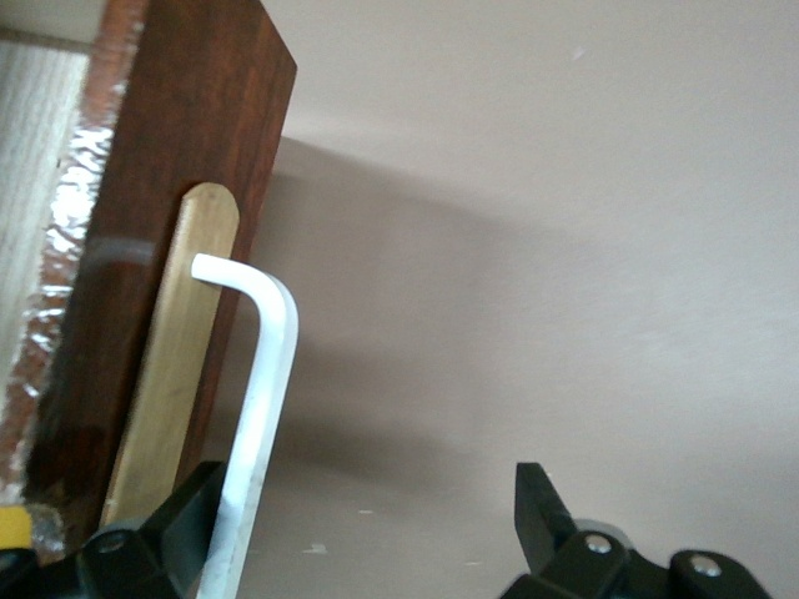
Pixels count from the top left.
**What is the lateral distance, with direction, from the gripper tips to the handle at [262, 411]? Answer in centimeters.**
Left by 2.7 cm.

